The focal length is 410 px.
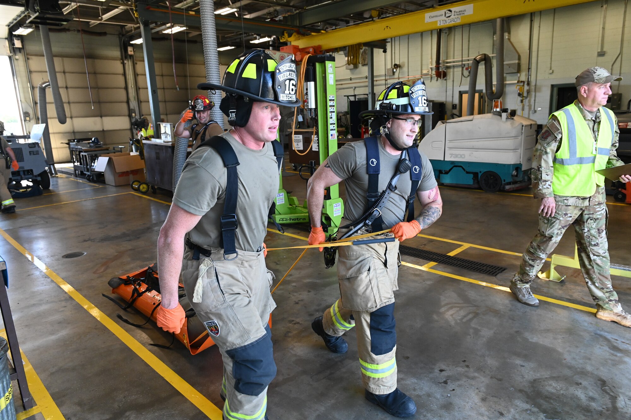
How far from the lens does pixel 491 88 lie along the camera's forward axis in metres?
13.4

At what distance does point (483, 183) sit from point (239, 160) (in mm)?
9432

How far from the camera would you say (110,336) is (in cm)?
398

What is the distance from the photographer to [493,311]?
4180 millimetres

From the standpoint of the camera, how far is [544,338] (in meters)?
3.66

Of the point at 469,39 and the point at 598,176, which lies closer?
the point at 598,176

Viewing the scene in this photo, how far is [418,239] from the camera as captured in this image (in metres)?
6.73

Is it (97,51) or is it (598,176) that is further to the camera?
(97,51)

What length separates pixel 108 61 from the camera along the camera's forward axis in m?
22.0

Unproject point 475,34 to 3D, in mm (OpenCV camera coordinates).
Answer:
(6548, -7173, 16812)

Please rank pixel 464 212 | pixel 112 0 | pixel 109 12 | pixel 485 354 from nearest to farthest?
pixel 485 354
pixel 464 212
pixel 112 0
pixel 109 12

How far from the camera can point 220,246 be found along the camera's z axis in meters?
2.08

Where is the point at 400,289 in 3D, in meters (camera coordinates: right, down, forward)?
(0.98, 0.93, 4.77)

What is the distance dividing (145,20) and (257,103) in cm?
1166

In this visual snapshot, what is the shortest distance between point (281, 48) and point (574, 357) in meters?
7.25

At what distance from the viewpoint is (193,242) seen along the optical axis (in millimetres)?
2127

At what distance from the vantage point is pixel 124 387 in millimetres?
3170

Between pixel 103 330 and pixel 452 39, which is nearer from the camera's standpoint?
pixel 103 330

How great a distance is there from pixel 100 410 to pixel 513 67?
17.2 meters

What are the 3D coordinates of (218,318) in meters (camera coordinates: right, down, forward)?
(-0.48, 0.54, 2.04)

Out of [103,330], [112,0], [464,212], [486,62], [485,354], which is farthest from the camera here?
[112,0]

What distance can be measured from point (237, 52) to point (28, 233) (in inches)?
814

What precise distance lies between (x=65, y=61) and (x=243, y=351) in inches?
931
